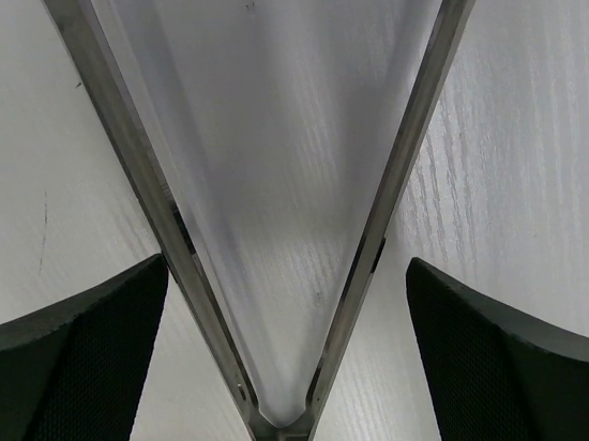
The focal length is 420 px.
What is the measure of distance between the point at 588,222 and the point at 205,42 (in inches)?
5.94

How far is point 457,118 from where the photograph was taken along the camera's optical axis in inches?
5.52

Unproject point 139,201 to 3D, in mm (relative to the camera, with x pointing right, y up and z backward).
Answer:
(-57, 7, -155)

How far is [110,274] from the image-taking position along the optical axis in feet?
0.55

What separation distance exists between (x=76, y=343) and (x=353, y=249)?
102 millimetres

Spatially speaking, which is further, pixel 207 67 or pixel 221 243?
pixel 221 243

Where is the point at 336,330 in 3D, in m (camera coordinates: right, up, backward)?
(0.018, -0.046, -0.177)

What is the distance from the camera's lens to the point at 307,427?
201 millimetres

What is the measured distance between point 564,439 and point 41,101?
0.17m

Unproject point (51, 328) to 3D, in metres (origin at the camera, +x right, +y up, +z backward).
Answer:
(-0.048, -0.021, -0.082)

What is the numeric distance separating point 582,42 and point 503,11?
0.090ft

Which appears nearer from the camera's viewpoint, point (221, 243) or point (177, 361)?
point (221, 243)

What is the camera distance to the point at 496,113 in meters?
0.14

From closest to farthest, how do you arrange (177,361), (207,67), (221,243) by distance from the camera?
(207,67), (221,243), (177,361)

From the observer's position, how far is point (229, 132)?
0.14 m

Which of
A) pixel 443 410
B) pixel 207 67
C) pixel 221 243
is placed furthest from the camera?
pixel 221 243

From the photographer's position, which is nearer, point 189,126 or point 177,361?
point 189,126

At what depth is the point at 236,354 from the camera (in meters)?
0.18

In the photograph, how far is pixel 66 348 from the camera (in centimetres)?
8.3

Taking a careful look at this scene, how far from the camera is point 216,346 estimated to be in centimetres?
18.2

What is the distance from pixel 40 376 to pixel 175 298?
9.8 centimetres

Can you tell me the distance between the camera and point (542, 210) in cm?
15.3

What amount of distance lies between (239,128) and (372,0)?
5.8 cm
